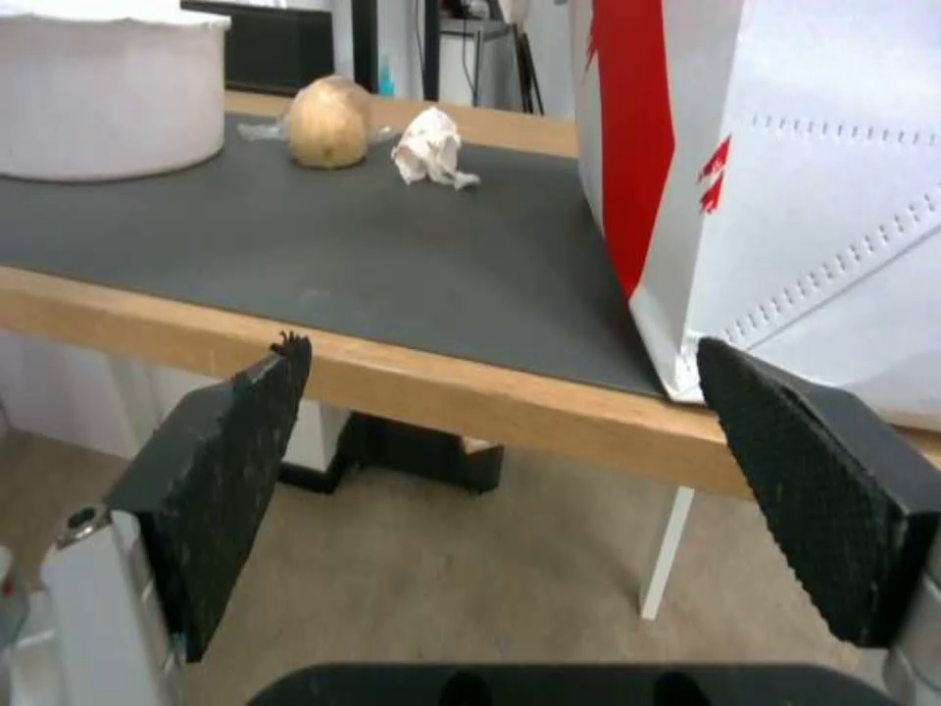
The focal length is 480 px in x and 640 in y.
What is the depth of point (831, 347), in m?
0.211
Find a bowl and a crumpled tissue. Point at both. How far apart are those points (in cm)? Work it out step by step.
Bowl: pixel (109, 92), depth ≈ 37.1 cm
Crumpled tissue: pixel (428, 148), depth ≈ 45.8 cm
Gap in the image plane ≈ 24.3 cm
Depth gap = 45.8 - 37.1 = 8.7 cm
Total distance = √(gap in the image plane² + depth gap²) = √(24.3² + 8.7²) = 25.8 cm
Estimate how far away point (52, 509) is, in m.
1.185
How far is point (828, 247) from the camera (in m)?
0.198
